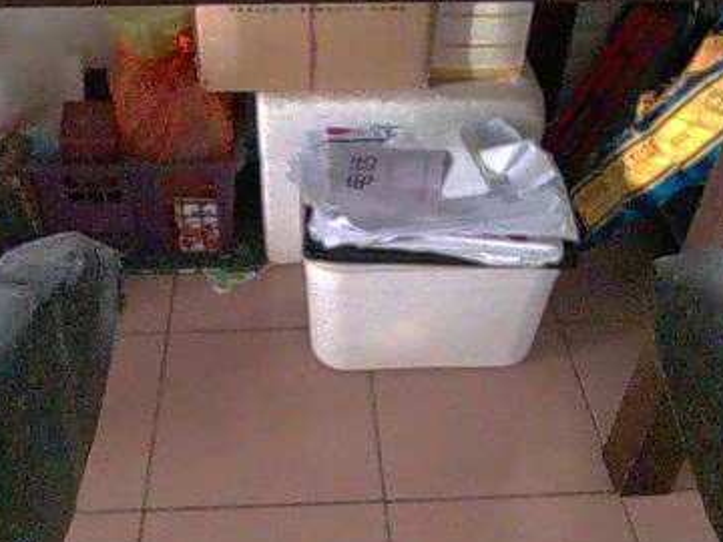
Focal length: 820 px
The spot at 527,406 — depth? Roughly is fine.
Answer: 104 centimetres.
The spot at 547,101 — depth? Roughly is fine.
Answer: 128 centimetres.
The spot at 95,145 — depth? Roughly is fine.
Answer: 108 centimetres.
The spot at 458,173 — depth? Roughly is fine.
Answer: 95 centimetres.
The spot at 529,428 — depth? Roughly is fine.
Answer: 102 centimetres.
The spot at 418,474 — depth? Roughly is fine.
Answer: 96 centimetres.
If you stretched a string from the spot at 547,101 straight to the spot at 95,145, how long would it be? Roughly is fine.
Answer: 69 centimetres.
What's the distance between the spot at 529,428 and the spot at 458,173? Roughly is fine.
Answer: 33 centimetres.
